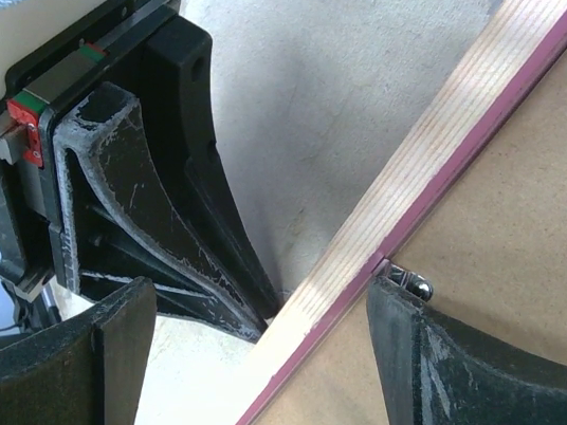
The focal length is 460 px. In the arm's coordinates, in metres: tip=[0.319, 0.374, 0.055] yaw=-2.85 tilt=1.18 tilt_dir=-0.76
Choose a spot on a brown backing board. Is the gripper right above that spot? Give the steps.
Brown backing board: at (555, 247)
Going straight down, the gripper lands at: (311, 283)
Error right in the picture ≈ 0.072 m
Error up in the picture ≈ 0.012 m
Picture right, in the arm's axes = (cos(yaw), sin(yaw)) = (cos(-2.85), sin(-2.85)) = (-0.958, -0.287)
Picture up, in the arm's axes = (-sin(yaw), cos(yaw)) = (0.287, -0.958)
Move = error right × picture right + error up × picture up = 0.072 × (-0.958, -0.287) + 0.012 × (0.287, -0.958) = (-0.066, -0.032) m
Target = tip + move = (0.319, 0.374) + (-0.066, -0.032) = (0.253, 0.342) m
Distance to move = √((-0.066)² + (-0.032)²) = 0.073 m
Lined up (within 0.02 m)? 0.073 ≥ 0.02, so no
